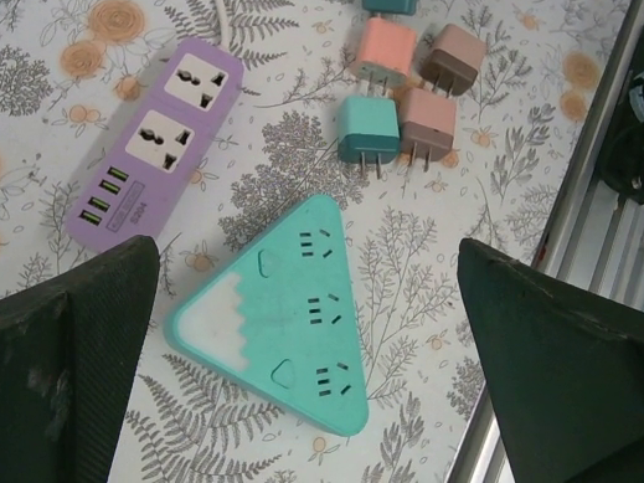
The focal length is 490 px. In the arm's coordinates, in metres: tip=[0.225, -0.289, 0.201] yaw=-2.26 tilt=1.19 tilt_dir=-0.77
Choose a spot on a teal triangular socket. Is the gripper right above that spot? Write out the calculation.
Teal triangular socket: at (287, 328)
Where the gripper would land: (256, 294)
Offset right in the image ≈ 0.019 m
Offset up in the image ≈ -0.019 m
Image right, in the arm's axes = (cos(yaw), sin(yaw)) = (cos(-2.26), sin(-2.26)) = (-0.636, -0.772)
Image up, in the arm's axes = (-sin(yaw), cos(yaw)) = (0.772, -0.636)
Move = offset right · image right + offset up · image up = 0.019 · (-0.636, -0.772) + (-0.019) · (0.772, -0.636) = (-0.027, -0.003) m
New position = tip + move = (0.225, -0.289) + (-0.027, -0.003) = (0.198, -0.292) m
Length of the move = √((-0.027)² + (-0.003)²) = 0.027 m
Lined up (within 0.02 m)? 0.027 ≥ 0.02, so no
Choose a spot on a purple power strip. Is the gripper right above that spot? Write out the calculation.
Purple power strip: at (159, 143)
Where the gripper would land: (256, 294)
Offset right in the image ≈ -0.066 m
Offset up in the image ≈ 0.096 m
Image right, in the arm's axes = (cos(yaw), sin(yaw)) = (cos(-2.26), sin(-2.26)) = (-0.636, -0.772)
Image up, in the arm's axes = (-sin(yaw), cos(yaw)) = (0.772, -0.636)
Move = offset right · image right + offset up · image up = -0.066 · (-0.636, -0.772) + 0.096 · (0.772, -0.636) = (0.116, -0.010) m
New position = tip + move = (0.225, -0.289) + (0.116, -0.010) = (0.341, -0.299) m
Length of the move = √(0.116² + (-0.010)²) = 0.116 m
Lined up (within 0.02 m)? 0.116 ≥ 0.02, so no
